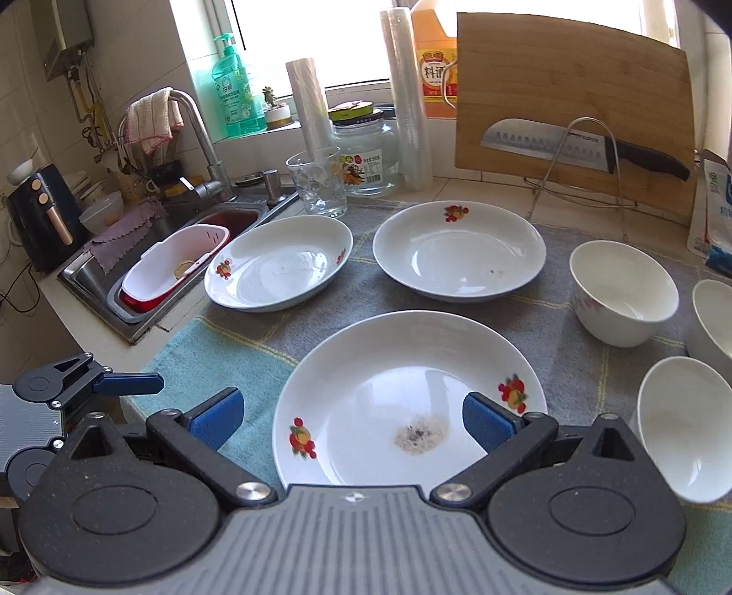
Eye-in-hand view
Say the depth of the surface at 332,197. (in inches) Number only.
17.8
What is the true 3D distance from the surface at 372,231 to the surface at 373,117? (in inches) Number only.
7.4
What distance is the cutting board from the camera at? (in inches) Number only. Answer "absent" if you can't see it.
11.8
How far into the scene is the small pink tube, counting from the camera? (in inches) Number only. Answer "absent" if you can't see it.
absent
